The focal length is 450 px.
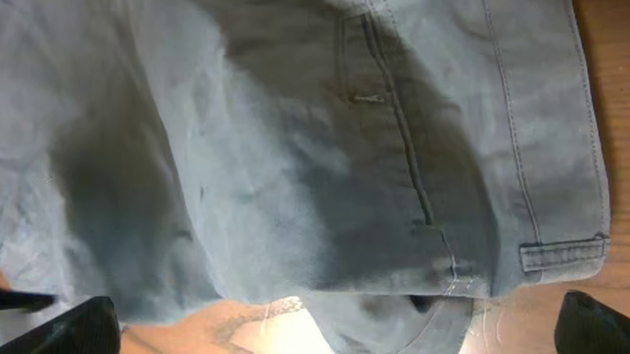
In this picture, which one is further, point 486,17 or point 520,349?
point 520,349

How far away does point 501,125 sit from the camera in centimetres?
22.5

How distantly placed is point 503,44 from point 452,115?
0.143ft

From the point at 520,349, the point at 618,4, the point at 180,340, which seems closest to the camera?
the point at 618,4

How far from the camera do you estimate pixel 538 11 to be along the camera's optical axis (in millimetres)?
216

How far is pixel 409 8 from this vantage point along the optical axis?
235mm

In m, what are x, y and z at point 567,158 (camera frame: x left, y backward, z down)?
(-0.128, -0.219, -0.009)

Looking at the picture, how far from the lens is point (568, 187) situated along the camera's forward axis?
0.722ft

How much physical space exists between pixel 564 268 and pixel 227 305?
21.9cm

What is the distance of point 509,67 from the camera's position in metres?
0.222

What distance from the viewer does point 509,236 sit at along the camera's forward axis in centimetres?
22.6

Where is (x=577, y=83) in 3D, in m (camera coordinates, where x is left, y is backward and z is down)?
(-0.132, -0.216, -0.047)

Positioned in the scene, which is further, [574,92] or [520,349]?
[520,349]

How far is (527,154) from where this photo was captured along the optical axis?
22.3 centimetres

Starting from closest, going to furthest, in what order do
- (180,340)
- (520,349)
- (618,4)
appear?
(618,4) < (520,349) < (180,340)

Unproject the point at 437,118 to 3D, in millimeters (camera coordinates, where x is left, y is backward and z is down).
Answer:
(-65, -235, -31)

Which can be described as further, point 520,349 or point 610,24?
point 520,349

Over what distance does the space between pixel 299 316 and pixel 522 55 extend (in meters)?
0.209

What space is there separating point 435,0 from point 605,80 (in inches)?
3.76

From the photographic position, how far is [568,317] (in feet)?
0.296

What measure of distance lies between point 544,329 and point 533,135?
4.34 inches

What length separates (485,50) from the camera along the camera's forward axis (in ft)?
0.736
